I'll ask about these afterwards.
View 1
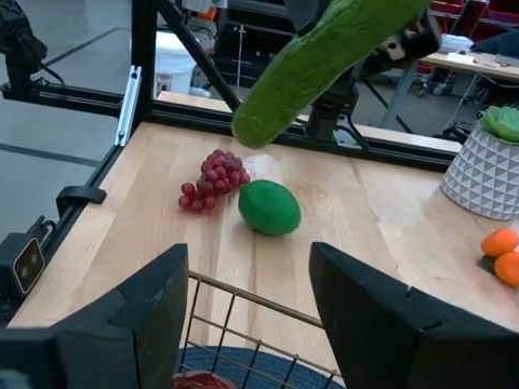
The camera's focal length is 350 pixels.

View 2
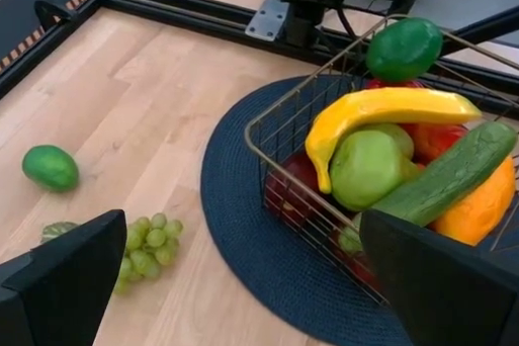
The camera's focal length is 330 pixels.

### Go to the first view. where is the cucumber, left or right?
right

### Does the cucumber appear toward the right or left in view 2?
right

